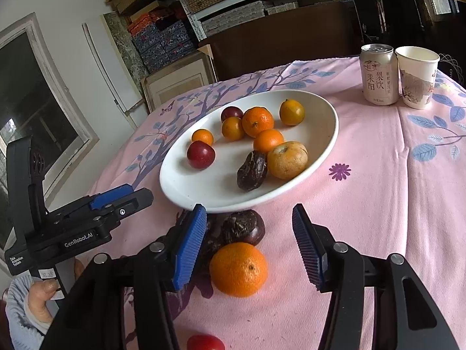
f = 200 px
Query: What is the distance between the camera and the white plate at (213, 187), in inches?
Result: The camera is 9.8 in from the white plate at (213, 187).
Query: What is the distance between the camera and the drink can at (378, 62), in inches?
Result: The camera is 8.7 in from the drink can at (378, 62).
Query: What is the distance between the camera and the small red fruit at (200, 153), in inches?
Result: The camera is 10.5 in from the small red fruit at (200, 153).
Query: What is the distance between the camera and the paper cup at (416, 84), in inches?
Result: The camera is 7.8 in from the paper cup at (416, 84).
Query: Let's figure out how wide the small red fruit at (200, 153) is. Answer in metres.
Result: Looks like 0.040 m.
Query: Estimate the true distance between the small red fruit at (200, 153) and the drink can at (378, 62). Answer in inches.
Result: I get 11.3 in.
